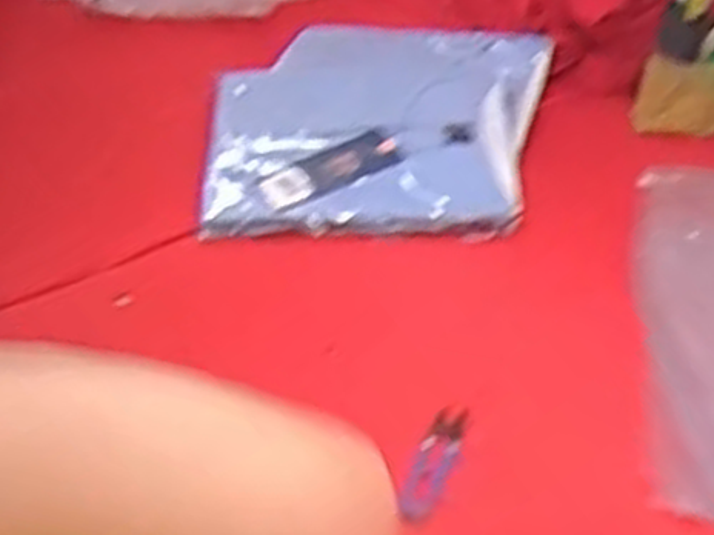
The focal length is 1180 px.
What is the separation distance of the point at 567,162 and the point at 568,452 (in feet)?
1.138

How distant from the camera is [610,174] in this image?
1021mm

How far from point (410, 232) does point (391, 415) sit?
0.665 feet

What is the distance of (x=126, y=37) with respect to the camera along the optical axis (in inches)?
47.00

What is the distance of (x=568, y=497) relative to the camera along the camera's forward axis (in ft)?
2.434

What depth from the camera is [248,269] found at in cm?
94.4

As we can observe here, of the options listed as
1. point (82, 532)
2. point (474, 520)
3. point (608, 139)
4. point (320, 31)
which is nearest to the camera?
point (82, 532)

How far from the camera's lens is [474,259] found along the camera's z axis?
93.3cm

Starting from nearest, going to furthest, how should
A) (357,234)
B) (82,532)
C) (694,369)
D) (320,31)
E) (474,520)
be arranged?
1. (82,532)
2. (474,520)
3. (694,369)
4. (357,234)
5. (320,31)

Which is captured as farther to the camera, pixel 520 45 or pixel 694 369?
pixel 520 45

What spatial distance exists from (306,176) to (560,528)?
1.309 ft

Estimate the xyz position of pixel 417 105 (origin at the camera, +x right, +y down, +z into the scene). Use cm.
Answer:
(5.4, -14.5, 105.8)

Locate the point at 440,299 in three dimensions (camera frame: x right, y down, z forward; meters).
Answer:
(0.063, 0.024, 0.886)

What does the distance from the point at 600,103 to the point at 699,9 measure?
5.68 inches

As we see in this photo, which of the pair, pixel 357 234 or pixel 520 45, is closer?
pixel 357 234

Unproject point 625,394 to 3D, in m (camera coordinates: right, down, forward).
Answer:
(0.184, 0.087, 0.801)

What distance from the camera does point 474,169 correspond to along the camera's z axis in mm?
998

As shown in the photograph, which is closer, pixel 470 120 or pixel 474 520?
pixel 474 520

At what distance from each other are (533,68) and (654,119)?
13.8cm

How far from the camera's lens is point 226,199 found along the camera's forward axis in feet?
3.208

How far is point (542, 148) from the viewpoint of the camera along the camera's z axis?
1049 millimetres

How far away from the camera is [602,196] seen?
3.267ft

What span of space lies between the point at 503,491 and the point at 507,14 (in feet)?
1.931
